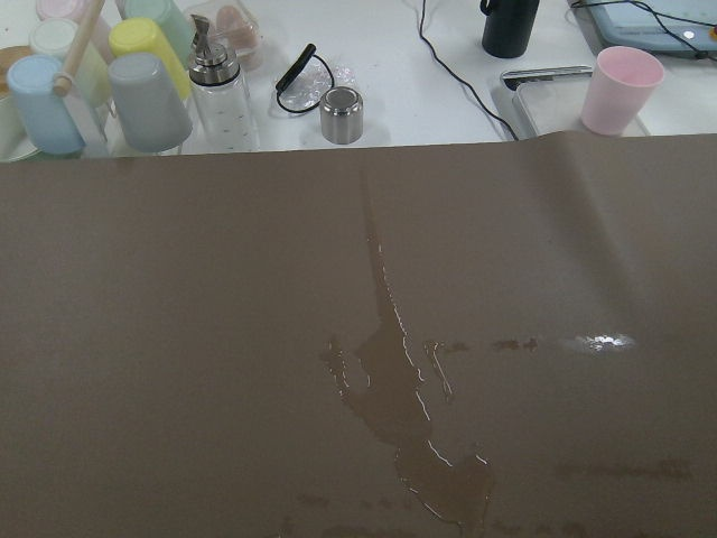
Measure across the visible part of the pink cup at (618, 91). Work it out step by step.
Actual size ≈ 6.5 cm
Edges: (589, 83), (646, 99)
Size in the image = √((646 - 589)² + (99 - 83)²) = 59 px
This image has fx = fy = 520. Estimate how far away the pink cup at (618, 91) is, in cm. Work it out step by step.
Depth = focal length × actual size / size in the image = 520 × 6.5 / 59 = 57.3 cm
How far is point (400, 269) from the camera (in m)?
0.459
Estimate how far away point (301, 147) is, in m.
0.690
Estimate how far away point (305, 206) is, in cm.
49.9
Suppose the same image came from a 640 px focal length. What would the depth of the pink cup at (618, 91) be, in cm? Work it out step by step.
Depth = focal length × actual size / size in the image = 640 × 6.5 / 59 = 70.5 cm
